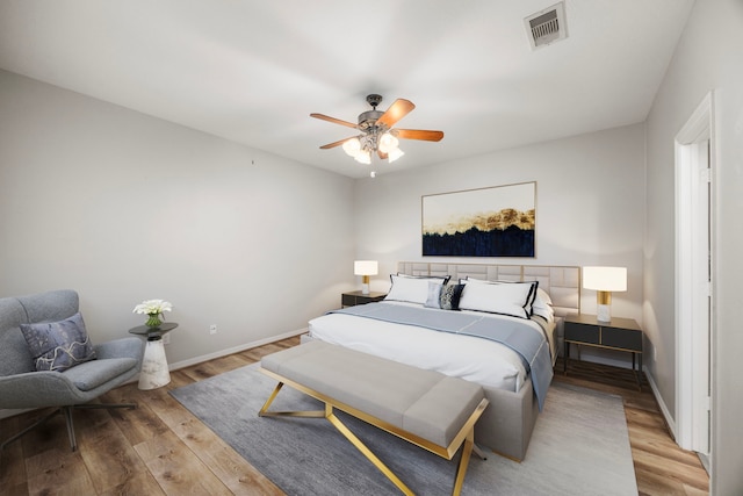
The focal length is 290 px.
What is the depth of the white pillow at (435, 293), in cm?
362.1
